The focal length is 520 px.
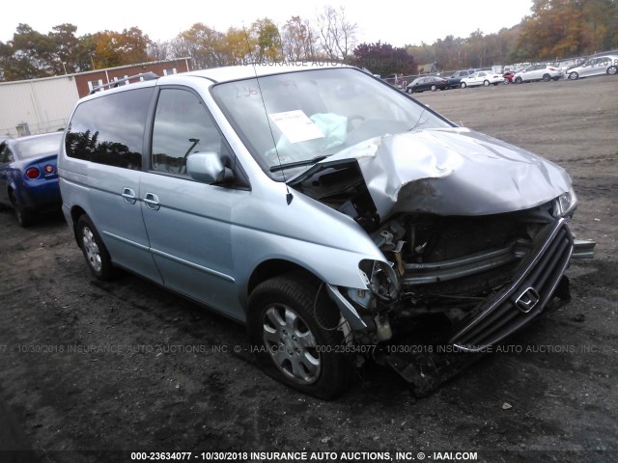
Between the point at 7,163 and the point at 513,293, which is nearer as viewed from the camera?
the point at 513,293

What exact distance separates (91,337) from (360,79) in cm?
311

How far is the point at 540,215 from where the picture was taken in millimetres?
2988

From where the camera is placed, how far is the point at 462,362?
2871mm

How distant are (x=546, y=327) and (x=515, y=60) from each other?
248ft

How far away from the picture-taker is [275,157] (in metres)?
3.23

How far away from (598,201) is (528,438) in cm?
451

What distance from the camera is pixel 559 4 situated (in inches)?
2514

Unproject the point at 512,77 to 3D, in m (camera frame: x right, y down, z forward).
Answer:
(15.97, -12.10, 40.75)

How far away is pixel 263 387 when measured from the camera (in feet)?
10.8

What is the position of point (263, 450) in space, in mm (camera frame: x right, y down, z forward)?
(-239, 1147, 2707)

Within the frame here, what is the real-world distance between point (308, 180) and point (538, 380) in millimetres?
1739

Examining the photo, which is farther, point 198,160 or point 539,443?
point 198,160

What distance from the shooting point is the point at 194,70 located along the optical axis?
4266 mm

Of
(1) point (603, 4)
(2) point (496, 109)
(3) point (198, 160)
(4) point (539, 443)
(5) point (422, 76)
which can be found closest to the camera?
(4) point (539, 443)

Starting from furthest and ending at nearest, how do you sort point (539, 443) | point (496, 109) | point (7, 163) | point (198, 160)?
point (496, 109) > point (7, 163) > point (198, 160) > point (539, 443)

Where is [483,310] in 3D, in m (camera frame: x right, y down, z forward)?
(0.91, 0.41, 2.70)

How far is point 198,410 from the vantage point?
3.13 metres

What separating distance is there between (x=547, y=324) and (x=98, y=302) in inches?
158

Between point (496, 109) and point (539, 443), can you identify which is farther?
point (496, 109)

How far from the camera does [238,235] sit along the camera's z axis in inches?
127

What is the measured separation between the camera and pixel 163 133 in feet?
12.8

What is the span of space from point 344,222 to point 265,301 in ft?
2.40
